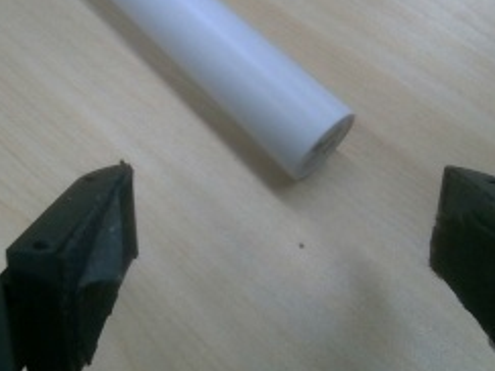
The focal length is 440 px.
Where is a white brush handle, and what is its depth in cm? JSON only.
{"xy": [269, 94], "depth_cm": 12.6}
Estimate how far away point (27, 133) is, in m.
0.145
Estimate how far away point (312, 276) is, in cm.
12.9
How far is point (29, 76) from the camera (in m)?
0.155
